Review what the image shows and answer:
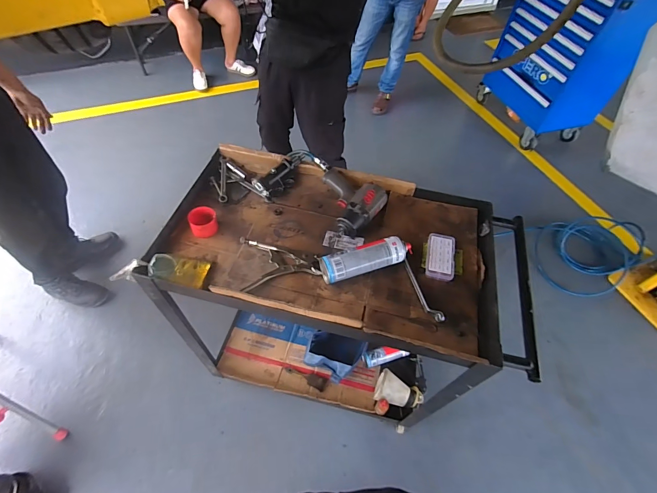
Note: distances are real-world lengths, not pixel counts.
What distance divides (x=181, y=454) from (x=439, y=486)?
3.346 ft

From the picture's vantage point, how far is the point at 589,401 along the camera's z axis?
148.2 centimetres

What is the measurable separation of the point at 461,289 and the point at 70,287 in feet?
5.638

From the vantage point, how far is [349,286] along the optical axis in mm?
800

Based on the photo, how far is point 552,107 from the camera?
7.093 feet

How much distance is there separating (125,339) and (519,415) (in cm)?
177.8

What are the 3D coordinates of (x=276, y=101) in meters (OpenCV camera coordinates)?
(-0.236, -0.654, 1.538)

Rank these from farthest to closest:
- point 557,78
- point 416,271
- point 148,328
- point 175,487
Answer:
point 557,78 > point 148,328 > point 175,487 > point 416,271

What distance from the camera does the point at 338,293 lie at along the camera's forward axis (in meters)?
0.787

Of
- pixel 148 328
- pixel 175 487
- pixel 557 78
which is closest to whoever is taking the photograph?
pixel 175 487

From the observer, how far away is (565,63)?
2.037 meters

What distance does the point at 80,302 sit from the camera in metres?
1.612

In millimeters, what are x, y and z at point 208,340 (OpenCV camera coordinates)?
(-517, 405, 1470)

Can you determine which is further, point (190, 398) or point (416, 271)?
point (190, 398)

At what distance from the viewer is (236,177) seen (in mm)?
1001

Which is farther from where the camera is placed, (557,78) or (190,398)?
(557,78)

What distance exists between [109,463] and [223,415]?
43.6cm

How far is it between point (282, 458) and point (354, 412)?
0.331m

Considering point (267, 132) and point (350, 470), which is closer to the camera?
point (350, 470)

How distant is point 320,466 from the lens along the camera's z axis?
1331 mm

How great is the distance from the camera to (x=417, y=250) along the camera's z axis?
2.862 ft

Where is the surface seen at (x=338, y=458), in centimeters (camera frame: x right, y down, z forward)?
(4.0, 83.0, 133.7)

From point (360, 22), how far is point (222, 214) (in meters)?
2.160
